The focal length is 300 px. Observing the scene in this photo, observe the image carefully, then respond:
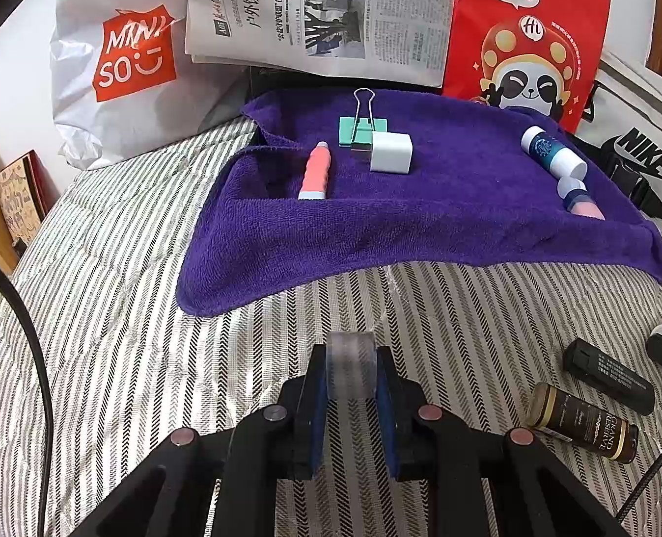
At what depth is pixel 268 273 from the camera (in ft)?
0.48

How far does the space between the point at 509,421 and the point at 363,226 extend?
11.4cm

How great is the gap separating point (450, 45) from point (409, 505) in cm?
38.1

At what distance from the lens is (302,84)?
0.26 meters

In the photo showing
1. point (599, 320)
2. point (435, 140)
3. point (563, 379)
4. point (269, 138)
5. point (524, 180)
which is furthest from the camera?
point (435, 140)

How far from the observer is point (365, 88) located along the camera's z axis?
26.2 centimetres

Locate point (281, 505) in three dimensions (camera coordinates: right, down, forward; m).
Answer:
(-0.020, 0.087, 0.085)

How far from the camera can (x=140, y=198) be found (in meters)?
0.21

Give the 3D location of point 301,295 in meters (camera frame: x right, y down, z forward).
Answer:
(-0.014, 0.013, 0.147)

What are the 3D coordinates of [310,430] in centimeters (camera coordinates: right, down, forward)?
(-0.6, 4.3, 7.1)

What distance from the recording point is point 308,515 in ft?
0.27

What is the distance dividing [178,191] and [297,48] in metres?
0.16

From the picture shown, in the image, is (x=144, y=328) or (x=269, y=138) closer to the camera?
(x=144, y=328)

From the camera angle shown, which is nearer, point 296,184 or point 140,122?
point 296,184

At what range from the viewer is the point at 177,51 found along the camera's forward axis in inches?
7.13

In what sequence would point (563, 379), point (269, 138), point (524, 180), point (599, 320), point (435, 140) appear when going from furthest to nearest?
point (435, 140) → point (524, 180) → point (269, 138) → point (599, 320) → point (563, 379)

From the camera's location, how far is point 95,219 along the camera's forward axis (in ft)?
0.64

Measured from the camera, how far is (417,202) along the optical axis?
0.14m

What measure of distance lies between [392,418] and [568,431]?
93 millimetres

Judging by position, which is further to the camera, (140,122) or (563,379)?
(140,122)

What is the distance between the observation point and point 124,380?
114 millimetres

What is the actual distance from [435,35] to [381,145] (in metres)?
0.18

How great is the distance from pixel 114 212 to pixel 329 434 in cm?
23.2
